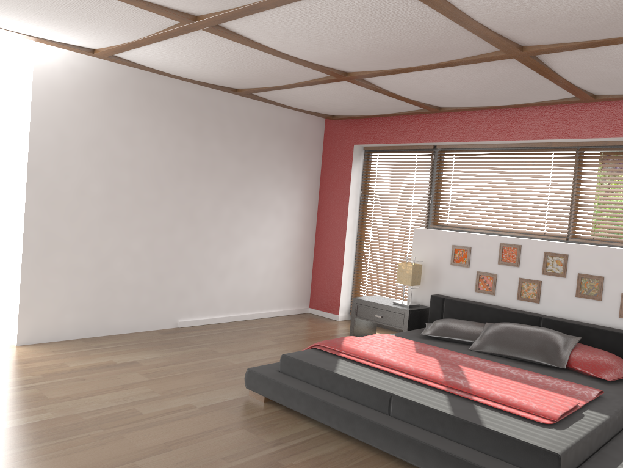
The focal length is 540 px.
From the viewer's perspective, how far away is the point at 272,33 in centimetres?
331

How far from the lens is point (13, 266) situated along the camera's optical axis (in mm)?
4474

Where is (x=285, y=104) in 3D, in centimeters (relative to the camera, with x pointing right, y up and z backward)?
(-27, 135, -566)

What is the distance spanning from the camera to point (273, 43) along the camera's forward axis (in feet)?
11.5

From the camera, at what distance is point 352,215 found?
6.49 metres

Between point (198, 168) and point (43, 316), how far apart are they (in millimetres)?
1975

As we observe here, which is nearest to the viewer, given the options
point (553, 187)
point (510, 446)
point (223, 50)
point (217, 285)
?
point (510, 446)

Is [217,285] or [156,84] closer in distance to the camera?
[156,84]

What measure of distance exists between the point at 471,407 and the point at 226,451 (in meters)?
1.33

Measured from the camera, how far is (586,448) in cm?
267

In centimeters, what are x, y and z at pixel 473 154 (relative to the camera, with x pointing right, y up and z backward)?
(165, 81, -553)

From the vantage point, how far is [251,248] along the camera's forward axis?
19.9 feet

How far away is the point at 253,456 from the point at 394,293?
360 cm

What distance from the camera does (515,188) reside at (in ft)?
17.3

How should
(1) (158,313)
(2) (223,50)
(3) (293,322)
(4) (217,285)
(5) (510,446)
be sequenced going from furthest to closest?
(3) (293,322), (4) (217,285), (1) (158,313), (2) (223,50), (5) (510,446)

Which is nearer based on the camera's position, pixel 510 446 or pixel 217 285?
pixel 510 446

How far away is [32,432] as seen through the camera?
2.87 m

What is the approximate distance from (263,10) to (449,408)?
7.78ft

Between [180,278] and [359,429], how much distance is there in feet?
9.74

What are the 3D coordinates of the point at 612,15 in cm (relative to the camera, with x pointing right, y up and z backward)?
(140, 102, -252)

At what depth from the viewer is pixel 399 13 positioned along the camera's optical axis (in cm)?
281

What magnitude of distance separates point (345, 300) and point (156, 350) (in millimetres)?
2615
